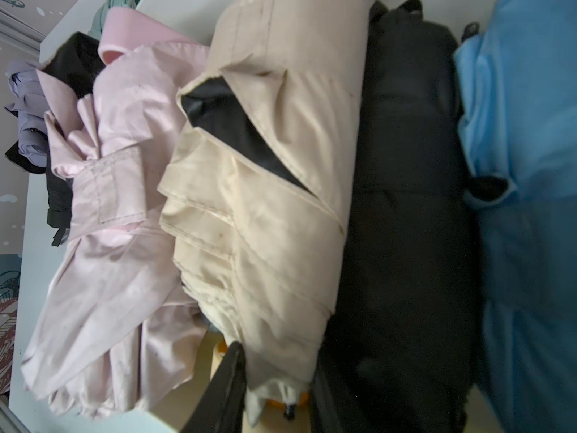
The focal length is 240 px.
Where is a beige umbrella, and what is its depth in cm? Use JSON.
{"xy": [264, 188], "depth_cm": 7.2}
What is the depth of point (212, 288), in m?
0.089
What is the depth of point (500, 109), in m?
0.083
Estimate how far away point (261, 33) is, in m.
0.078
